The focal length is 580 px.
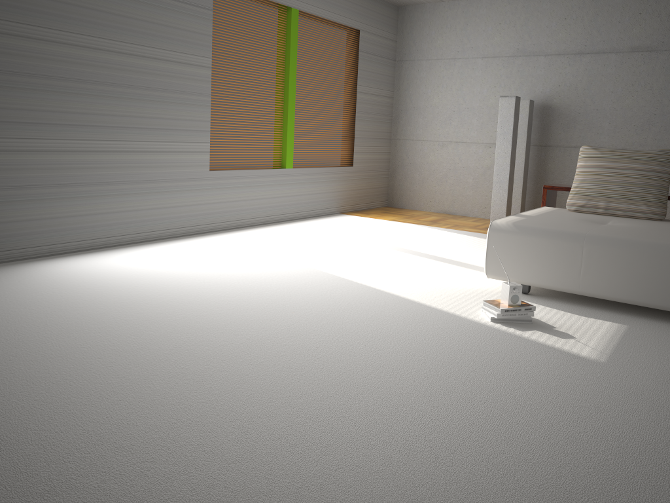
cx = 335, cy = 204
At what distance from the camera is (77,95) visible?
4824mm

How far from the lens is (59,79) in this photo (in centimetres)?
468

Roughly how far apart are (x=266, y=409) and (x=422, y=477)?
0.70 m

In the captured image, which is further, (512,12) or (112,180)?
(512,12)

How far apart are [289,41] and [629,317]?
4.87 m

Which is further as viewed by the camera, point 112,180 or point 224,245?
point 224,245

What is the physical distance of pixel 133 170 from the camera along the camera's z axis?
535 centimetres

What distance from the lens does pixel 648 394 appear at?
2622 millimetres

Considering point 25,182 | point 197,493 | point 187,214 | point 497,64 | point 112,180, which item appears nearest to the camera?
point 197,493

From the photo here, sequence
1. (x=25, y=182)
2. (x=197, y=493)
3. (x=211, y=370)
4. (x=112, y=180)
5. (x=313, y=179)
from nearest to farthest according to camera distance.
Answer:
(x=197, y=493), (x=211, y=370), (x=25, y=182), (x=112, y=180), (x=313, y=179)

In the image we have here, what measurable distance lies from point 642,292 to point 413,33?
6.12m

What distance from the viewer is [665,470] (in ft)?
6.57

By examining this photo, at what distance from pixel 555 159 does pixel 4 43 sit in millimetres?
6519

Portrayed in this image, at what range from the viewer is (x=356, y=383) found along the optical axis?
8.51 ft

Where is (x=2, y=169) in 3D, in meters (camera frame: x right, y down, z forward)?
(-2.53, -0.27, 4.39)

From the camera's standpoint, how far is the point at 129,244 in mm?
5399

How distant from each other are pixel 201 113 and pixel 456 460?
15.4 ft

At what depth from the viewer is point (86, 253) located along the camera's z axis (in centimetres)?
494

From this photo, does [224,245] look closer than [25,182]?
No

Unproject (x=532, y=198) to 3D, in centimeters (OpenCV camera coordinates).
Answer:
(275, -9, 805)

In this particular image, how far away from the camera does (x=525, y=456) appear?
2051 millimetres

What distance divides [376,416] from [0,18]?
3.97 metres

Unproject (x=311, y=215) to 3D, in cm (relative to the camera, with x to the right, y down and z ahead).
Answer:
(-32, 13, 770)
